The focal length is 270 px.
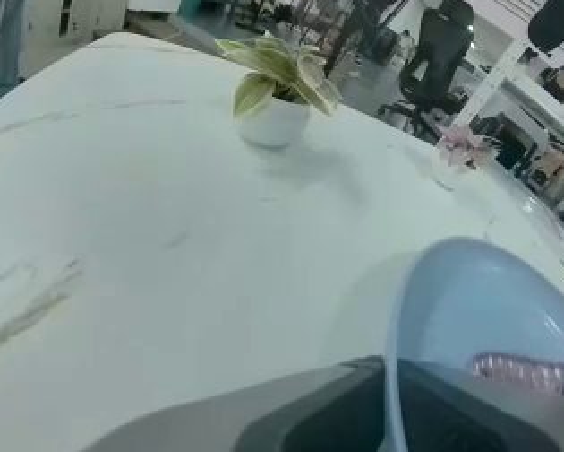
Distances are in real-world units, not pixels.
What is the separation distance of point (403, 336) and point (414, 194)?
0.180m

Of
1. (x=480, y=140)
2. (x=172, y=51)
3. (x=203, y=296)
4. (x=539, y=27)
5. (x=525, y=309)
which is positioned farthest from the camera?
(x=539, y=27)

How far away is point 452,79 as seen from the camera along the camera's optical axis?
1.694 meters

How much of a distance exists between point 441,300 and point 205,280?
0.442 ft

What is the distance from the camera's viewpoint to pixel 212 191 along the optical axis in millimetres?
169

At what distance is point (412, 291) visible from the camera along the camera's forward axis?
0.131 m

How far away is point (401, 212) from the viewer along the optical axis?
223mm

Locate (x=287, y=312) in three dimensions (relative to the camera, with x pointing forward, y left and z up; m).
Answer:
(0.126, -0.001, -0.040)

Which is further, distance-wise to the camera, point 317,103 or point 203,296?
point 317,103

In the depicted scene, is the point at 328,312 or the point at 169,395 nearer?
the point at 169,395

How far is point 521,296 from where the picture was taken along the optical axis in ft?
0.503

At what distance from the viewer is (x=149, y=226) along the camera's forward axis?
138 mm

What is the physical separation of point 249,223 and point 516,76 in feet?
3.273

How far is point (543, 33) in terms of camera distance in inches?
18.24

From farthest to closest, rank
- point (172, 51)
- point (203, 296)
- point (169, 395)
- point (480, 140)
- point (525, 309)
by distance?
1. point (172, 51)
2. point (480, 140)
3. point (525, 309)
4. point (203, 296)
5. point (169, 395)

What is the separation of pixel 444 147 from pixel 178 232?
0.984 ft

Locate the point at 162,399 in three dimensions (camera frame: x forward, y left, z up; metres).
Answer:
(0.088, 0.046, -0.058)

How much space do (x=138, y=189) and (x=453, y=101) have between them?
2367 mm

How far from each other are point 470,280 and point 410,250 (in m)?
0.051

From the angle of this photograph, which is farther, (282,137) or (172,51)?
(172,51)

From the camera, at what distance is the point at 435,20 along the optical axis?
1453mm

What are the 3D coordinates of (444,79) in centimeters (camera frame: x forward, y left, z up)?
(164.3, -114.5, 115.0)

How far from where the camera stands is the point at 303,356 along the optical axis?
11.2 centimetres
